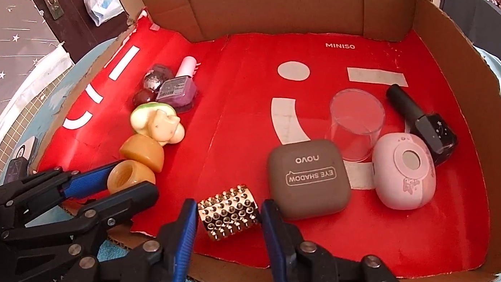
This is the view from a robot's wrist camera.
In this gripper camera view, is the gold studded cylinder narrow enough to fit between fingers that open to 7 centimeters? yes
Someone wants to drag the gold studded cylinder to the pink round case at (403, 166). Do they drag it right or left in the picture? right
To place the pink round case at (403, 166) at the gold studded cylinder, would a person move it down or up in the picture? down
